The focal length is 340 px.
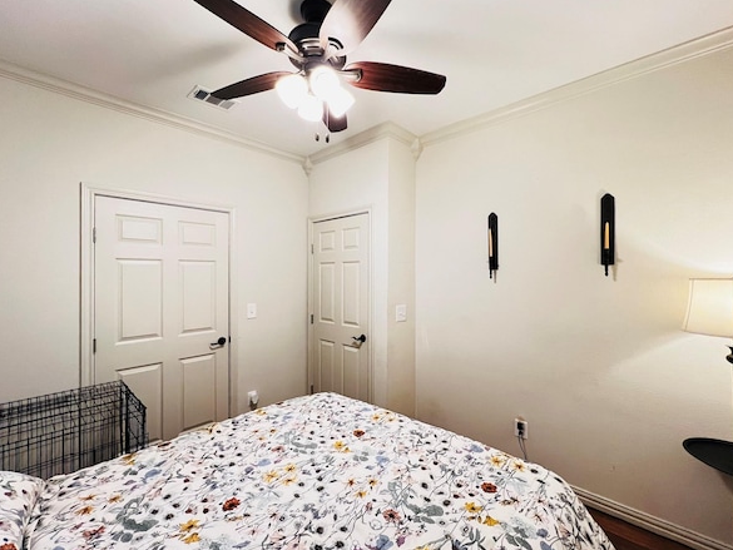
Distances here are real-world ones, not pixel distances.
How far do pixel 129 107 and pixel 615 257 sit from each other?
324 cm

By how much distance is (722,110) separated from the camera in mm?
1652

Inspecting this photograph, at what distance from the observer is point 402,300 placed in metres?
2.78

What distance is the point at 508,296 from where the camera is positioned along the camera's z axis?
7.75 feet

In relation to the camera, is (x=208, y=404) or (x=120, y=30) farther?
(x=208, y=404)

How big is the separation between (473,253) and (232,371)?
218cm

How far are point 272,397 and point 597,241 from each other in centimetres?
280

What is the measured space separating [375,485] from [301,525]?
0.29 meters

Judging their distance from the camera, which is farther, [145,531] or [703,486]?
[703,486]

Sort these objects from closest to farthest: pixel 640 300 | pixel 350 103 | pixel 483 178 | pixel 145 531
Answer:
pixel 145 531
pixel 350 103
pixel 640 300
pixel 483 178

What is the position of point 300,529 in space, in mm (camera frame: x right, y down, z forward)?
(-197, 755, 1004)

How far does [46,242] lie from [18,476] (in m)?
1.45

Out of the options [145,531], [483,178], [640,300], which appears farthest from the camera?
[483,178]

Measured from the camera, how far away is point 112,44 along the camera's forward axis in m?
1.73

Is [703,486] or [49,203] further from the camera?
[49,203]

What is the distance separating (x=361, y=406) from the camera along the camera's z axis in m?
1.92

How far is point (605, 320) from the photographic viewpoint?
6.47ft

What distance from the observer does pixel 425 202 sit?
9.26 feet

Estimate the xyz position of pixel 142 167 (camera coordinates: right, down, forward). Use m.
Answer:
(-1.59, -0.76, 2.38)

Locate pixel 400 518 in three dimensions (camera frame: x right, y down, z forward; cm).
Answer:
(11, 75, 105)

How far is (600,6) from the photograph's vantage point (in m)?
1.47

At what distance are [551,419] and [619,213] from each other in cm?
133

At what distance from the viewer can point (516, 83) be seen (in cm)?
205
